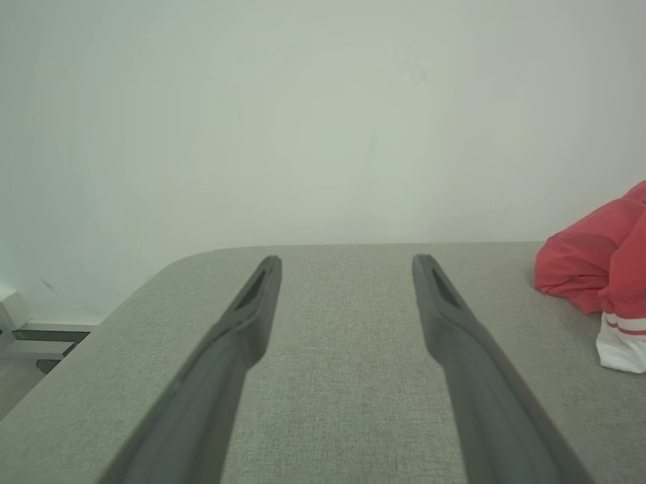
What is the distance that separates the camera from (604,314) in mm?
267

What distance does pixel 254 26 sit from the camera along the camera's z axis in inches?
22.47

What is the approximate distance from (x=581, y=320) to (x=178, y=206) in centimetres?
70.0

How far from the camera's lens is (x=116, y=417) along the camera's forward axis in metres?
0.261

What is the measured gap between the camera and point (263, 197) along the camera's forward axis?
0.676m

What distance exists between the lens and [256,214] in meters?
0.691

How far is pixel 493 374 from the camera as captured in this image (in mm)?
71

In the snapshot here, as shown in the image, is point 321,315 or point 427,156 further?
point 427,156

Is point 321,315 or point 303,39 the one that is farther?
point 303,39

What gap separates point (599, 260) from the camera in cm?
29.2

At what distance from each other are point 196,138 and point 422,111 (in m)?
0.425

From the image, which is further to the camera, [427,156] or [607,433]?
[427,156]

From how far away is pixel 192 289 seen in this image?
1.419 ft

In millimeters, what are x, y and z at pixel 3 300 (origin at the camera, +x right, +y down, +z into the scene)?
(-770, 140, 800)

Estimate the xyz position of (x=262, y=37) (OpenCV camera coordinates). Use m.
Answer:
(-0.102, -0.349, 0.576)

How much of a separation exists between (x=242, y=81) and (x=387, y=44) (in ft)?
0.856

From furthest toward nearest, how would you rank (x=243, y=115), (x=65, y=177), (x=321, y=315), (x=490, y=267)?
(x=65, y=177)
(x=243, y=115)
(x=490, y=267)
(x=321, y=315)

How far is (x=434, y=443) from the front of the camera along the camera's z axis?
0.213 meters

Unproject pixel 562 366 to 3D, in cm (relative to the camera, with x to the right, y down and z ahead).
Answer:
(20.0, 10.4, 25.2)

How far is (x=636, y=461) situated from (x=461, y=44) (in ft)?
1.963

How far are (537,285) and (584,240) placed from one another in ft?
0.226

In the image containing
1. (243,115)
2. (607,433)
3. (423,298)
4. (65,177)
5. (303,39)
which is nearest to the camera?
(423,298)

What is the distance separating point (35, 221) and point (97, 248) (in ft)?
0.488
